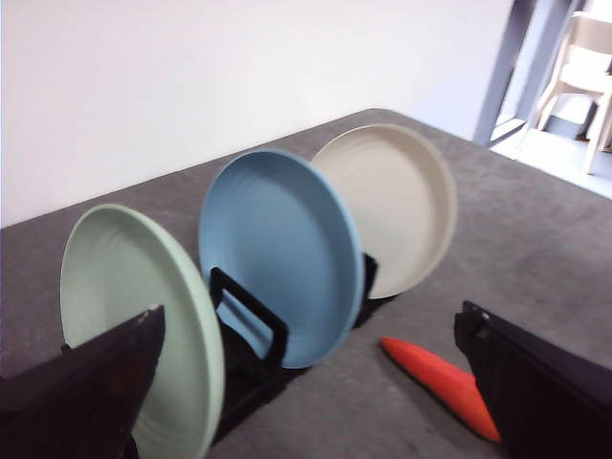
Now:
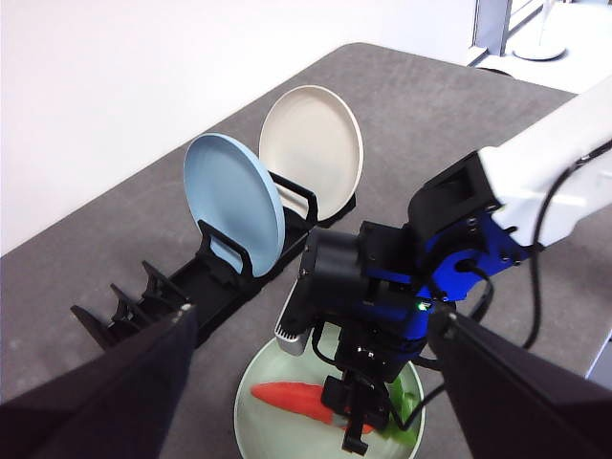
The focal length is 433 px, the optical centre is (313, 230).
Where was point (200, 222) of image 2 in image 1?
[214, 270]
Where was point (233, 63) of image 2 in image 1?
[262, 93]
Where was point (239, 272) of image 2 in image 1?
[261, 356]
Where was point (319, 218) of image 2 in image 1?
[371, 295]
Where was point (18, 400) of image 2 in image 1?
on the gripper
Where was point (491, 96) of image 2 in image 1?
[543, 191]
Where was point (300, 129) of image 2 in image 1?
[359, 177]
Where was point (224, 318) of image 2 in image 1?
[226, 426]
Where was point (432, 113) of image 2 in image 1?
[482, 196]
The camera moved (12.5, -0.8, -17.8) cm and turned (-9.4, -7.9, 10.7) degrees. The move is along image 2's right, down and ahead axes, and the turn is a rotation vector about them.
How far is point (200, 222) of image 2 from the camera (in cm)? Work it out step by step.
Match in image 1: (214, 270)
Lens distortion: small
With the camera's turn undone = (214, 270) rotated by (9.4, 7.9, -10.7) degrees = (278, 211)
Parallax in x = 278 − 200 = 78 px
Pixels from centre = 278 − 313 = -35 px
Depth = (focal length × move right − pixels from centre × move ahead) ÷ parallax = (433 × 12.5 − (-35) × (-17.8)) ÷ 78 = (5412.5 − 623) ÷ 78 = 4789.5 ÷ 78 = 61.4 cm
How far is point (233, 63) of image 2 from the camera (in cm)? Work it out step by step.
Match in image 1: (262, 93)
Lens distortion: small
With the camera's turn undone = (262, 93) rotated by (9.4, 7.9, -10.7) degrees = (288, 19)
Parallax in x = 288 − 233 = 55 px
Pixels from centre = 288 − 313 = -25 px
Depth = (focal length × move right − pixels from centre × move ahead) ÷ parallax = (433 × 12.5 − (-25) × (-17.8)) ÷ 55 = (5412.5 − 445) ÷ 55 = 4967.5 ÷ 55 = 90.3 cm
